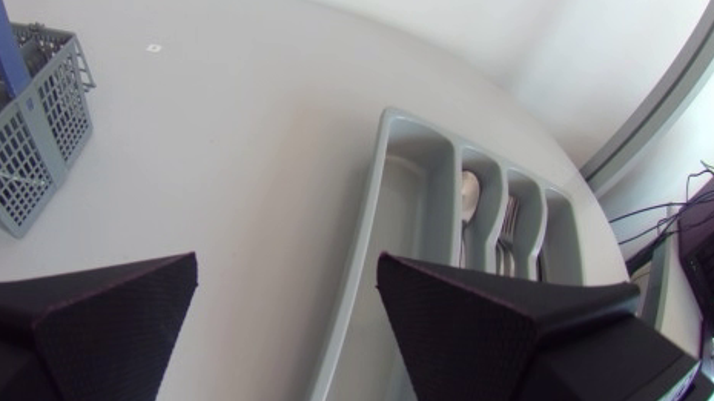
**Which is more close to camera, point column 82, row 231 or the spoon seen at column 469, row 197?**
point column 82, row 231

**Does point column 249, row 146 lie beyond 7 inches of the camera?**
yes

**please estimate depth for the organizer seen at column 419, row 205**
roughly 14.6 inches

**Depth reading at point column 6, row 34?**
roughly 4.4 inches

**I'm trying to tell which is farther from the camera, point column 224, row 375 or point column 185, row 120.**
point column 185, row 120

